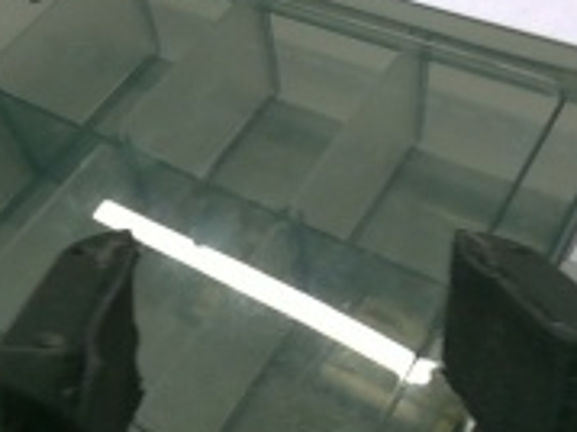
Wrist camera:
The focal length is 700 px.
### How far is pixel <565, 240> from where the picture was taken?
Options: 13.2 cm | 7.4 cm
13.2 cm

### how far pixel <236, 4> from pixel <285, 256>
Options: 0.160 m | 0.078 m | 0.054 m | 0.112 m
0.078 m

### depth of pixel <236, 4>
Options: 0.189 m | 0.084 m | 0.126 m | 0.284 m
0.189 m

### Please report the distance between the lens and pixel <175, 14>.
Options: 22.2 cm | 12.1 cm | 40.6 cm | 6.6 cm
22.2 cm

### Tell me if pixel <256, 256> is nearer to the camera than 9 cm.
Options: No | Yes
No

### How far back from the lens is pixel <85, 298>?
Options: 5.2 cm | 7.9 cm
7.9 cm

